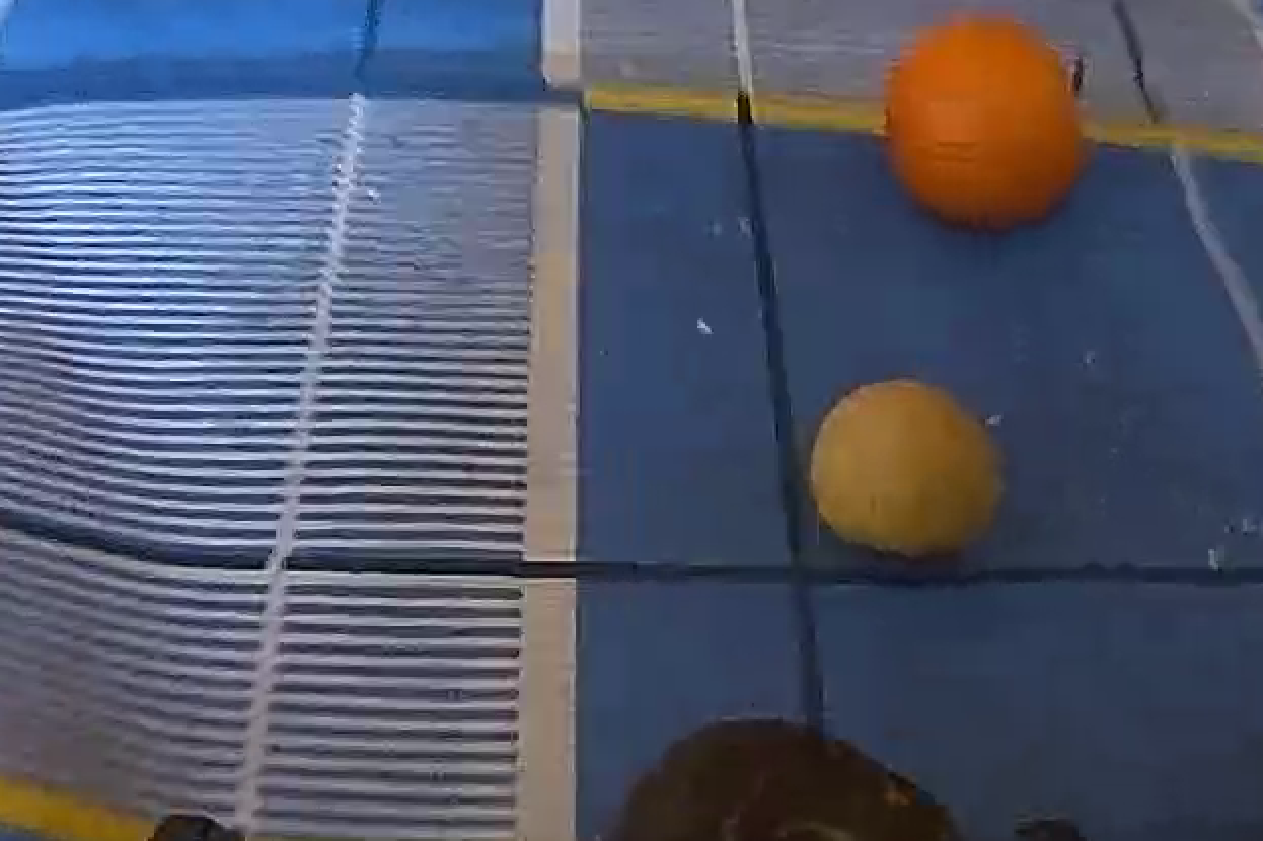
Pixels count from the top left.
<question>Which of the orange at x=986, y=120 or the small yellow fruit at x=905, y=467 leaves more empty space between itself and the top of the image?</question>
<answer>the small yellow fruit</answer>
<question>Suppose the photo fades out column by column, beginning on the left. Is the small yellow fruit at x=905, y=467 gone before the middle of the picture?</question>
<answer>no</answer>
